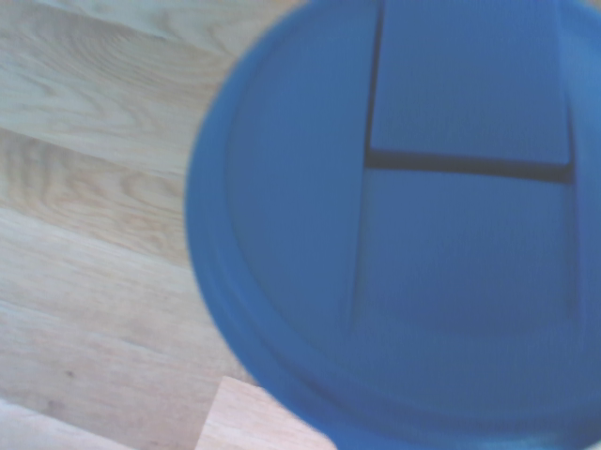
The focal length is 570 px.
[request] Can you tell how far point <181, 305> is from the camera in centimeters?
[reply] 33.1
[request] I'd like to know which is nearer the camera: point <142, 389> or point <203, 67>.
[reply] point <142, 389>
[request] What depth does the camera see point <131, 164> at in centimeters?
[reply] 36.3
